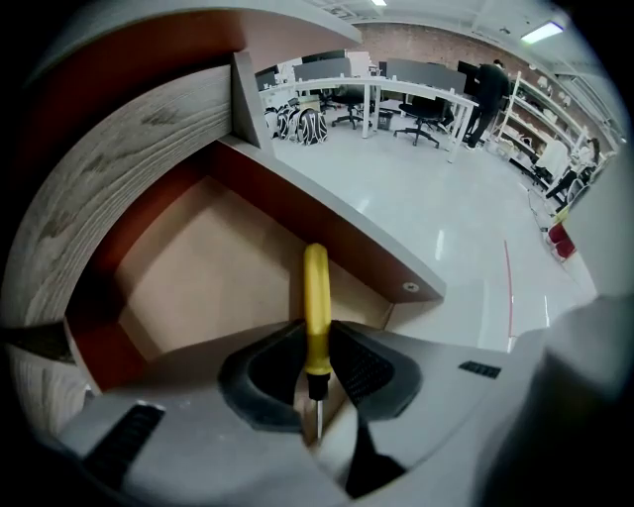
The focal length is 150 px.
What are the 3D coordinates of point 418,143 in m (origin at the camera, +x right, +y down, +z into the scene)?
(1.420, -1.516, 1.591)

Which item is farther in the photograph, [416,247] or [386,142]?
[386,142]

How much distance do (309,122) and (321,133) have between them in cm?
20.8

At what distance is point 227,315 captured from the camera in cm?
8.8

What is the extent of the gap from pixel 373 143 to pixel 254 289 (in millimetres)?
2165

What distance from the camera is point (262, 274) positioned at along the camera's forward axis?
0.10m

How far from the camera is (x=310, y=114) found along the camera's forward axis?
1337 mm

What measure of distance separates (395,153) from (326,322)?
6.424ft

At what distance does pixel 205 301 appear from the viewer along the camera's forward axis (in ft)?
0.28

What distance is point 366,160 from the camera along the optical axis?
52.90 inches

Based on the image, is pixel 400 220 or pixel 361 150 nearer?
pixel 400 220

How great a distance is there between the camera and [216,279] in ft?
0.30

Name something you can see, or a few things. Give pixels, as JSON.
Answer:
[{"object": "screwdriver", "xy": [315, 282]}]

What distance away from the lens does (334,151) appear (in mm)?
1494

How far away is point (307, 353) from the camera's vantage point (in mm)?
94

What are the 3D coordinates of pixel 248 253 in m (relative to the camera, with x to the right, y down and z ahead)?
(-0.051, 0.002, 0.105)

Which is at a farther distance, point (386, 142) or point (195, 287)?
point (386, 142)

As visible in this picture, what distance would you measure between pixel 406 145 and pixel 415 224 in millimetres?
1444
